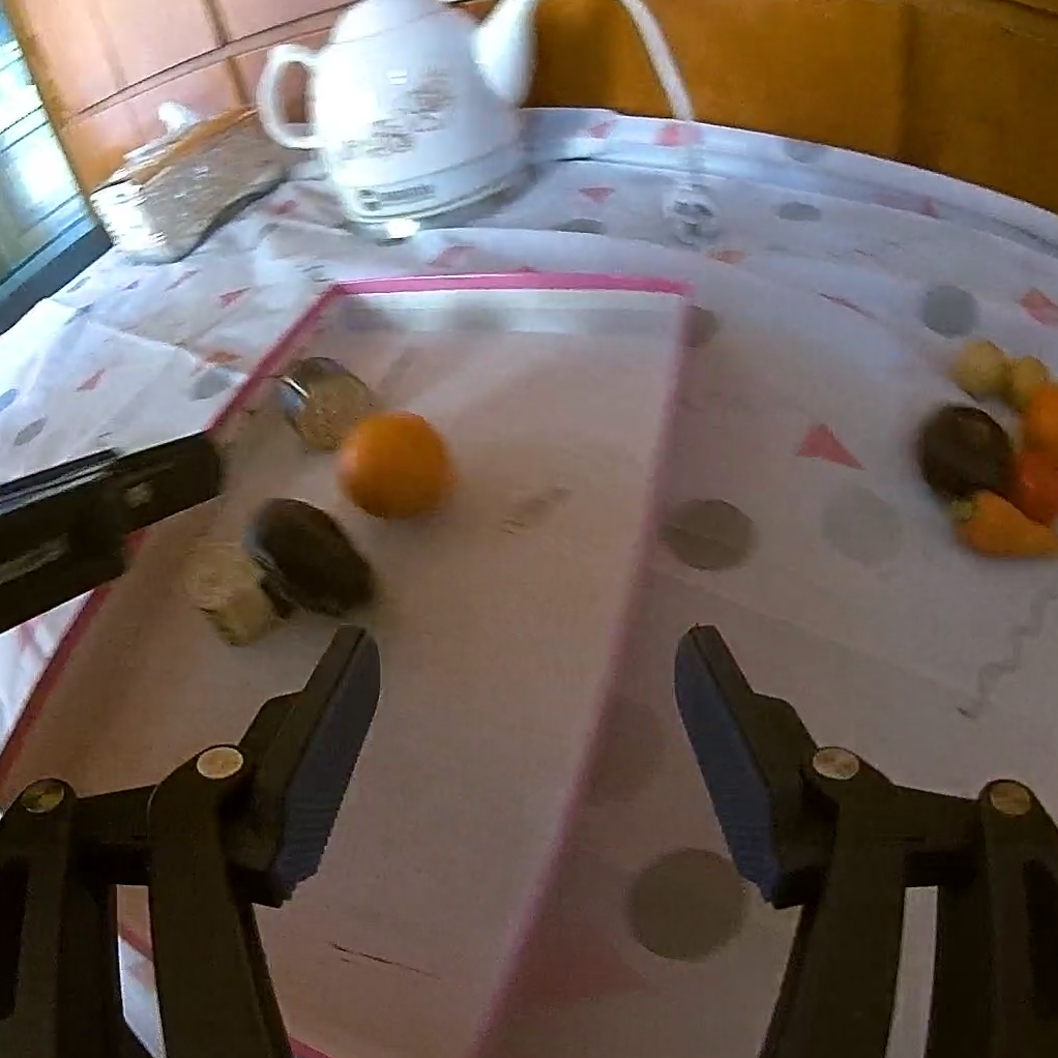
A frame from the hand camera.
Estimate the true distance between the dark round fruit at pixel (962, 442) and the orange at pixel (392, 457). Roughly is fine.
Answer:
around 8 inches
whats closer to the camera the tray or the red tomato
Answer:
the red tomato
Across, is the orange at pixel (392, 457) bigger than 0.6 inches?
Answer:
yes
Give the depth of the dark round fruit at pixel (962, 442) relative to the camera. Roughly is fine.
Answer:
around 8 inches
